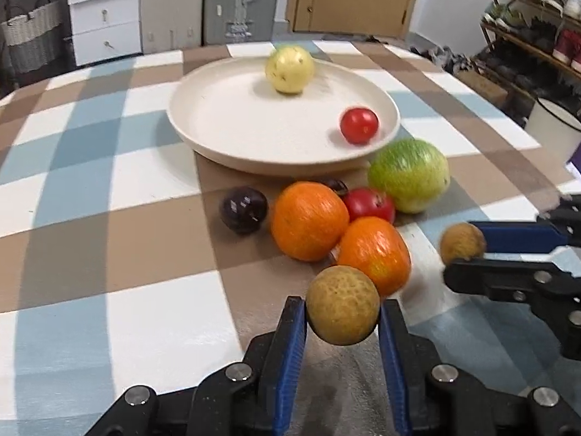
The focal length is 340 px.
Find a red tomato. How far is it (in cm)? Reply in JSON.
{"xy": [369, 204], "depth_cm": 24.7}
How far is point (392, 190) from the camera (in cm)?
27.1
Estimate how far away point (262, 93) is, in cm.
40.5
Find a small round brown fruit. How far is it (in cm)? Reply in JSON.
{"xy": [343, 305], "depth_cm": 11.0}
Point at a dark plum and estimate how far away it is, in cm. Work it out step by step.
Pixel: (244, 210)
Edges: (231, 231), (256, 189)
Size in pixels = sqrt((256 - 231)^2 + (231 - 189)^2) = 49 px
True size: about 3.6 cm
Distance from the camera = focal length * true size / size in pixels = 340 * 3.6 / 49 = 25.0 cm
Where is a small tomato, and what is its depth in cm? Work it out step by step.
Pixel: (358, 125)
Edges: (339, 126), (379, 126)
Size in pixels = 379 - 339 = 40 px
True size: about 4.2 cm
Distance from the camera = focal length * true size / size in pixels = 340 * 4.2 / 40 = 35.7 cm
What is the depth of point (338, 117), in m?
0.388
